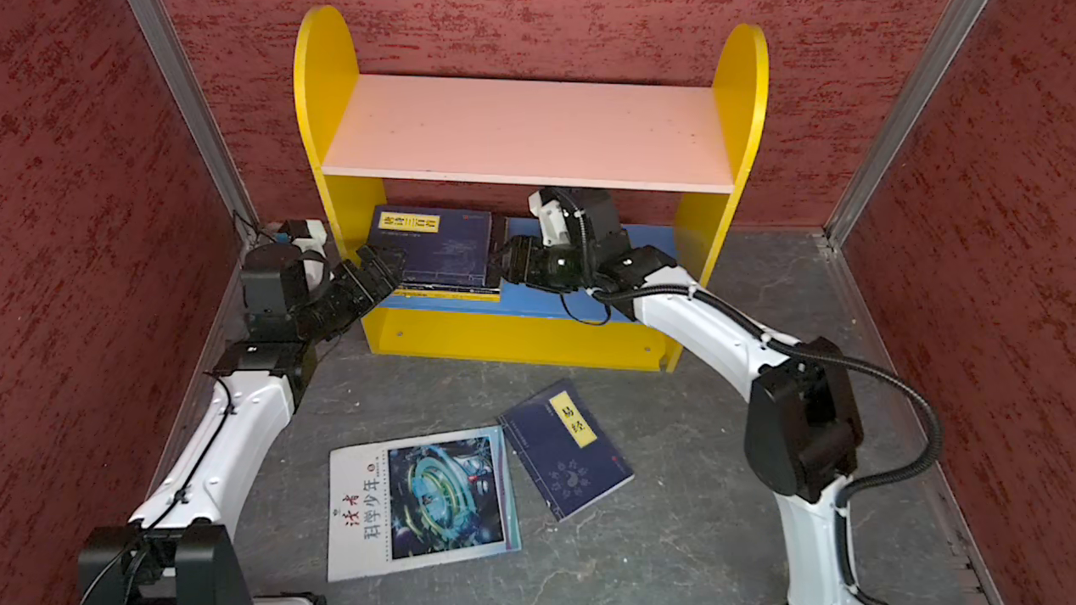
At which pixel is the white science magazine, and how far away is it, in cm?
(411, 502), 88.0 cm
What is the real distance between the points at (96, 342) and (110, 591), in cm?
51.0
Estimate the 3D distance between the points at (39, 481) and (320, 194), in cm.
46.9
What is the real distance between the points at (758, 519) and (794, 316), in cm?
40.5
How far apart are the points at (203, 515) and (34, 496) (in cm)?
44.6
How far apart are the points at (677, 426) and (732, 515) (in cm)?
15.2
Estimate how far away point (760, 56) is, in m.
0.666
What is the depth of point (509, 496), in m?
0.887
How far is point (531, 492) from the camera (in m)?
0.899
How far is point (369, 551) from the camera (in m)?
0.842
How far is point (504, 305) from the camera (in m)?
0.941
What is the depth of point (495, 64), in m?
0.998
